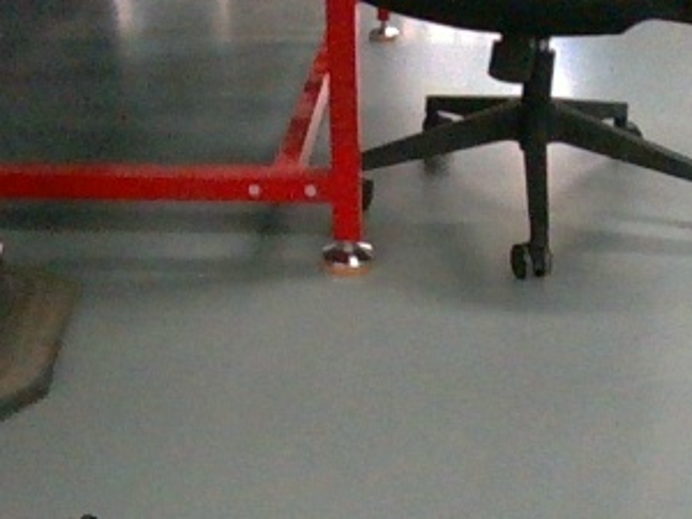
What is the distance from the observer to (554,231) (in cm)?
150.6

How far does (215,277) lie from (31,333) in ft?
0.951

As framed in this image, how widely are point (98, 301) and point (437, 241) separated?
0.531 metres

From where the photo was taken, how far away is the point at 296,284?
1.369m

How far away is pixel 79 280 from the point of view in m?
1.388

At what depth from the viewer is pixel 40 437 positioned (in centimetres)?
105.4

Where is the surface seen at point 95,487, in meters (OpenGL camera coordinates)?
(-0.266, -0.244, -0.976)

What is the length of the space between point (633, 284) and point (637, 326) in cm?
12.4

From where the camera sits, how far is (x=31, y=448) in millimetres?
1037

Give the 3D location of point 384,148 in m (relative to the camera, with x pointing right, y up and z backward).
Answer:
(0.063, 0.182, -1.559)

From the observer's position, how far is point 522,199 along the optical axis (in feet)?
5.349

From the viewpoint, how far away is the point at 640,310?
1.274m

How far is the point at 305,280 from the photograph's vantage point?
1376 millimetres

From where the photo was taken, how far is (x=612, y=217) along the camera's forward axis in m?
1.548

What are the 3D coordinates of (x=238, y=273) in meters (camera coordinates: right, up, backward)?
(-0.161, -0.023, -1.403)

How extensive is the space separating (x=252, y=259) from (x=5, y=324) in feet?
1.262

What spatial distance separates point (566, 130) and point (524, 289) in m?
0.344
